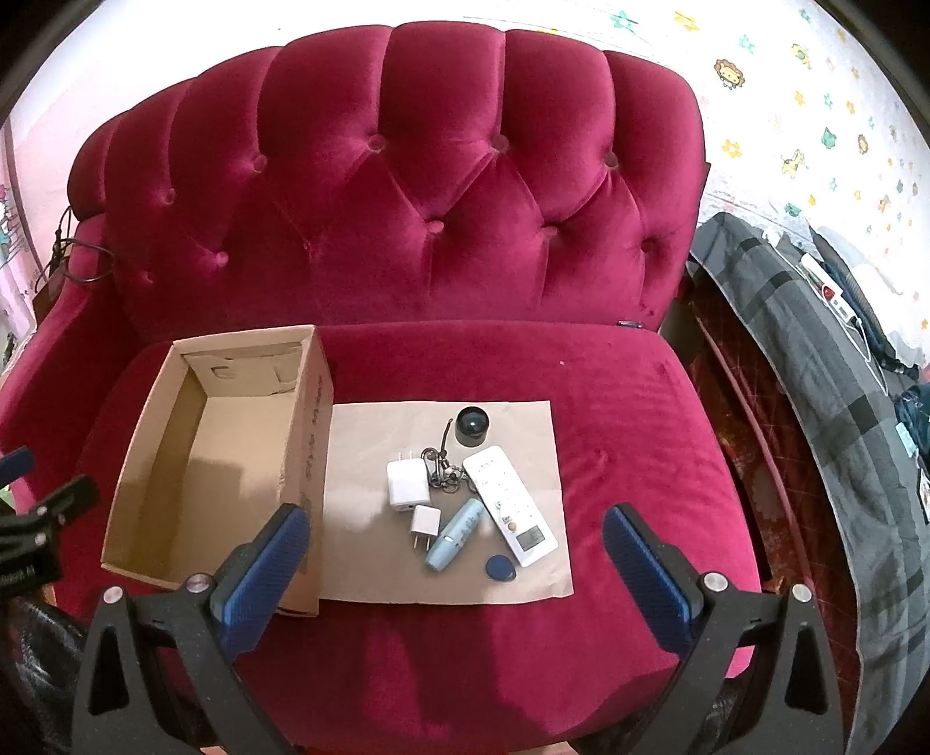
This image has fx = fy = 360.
Operator: For a narrow frame that holds only half the photo, left or right, which half should go in so the part of the empty open cardboard box @ (190, 464) is included?
Robot: left
Operator: If an object sitting exactly at the photo's centre swapped places with the empty open cardboard box @ (190, 464), which way would the empty open cardboard box @ (190, 464) move, left or right?
Robot: right
